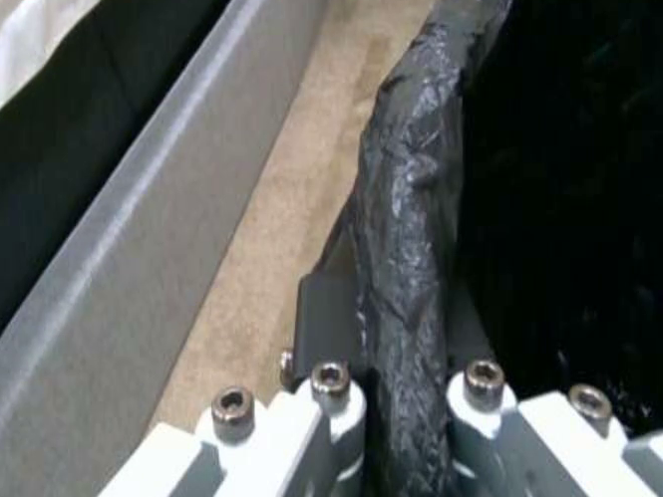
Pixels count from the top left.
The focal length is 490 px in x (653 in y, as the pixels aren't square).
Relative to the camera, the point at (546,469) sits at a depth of 7.3 cm.
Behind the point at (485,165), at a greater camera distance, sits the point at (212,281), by 49.7 cm.
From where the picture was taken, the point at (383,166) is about 11.0 cm away.
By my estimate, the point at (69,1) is 44.2 cm from the camera.
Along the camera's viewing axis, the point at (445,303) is 9.8 cm out.
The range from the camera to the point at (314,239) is 69.5 cm.
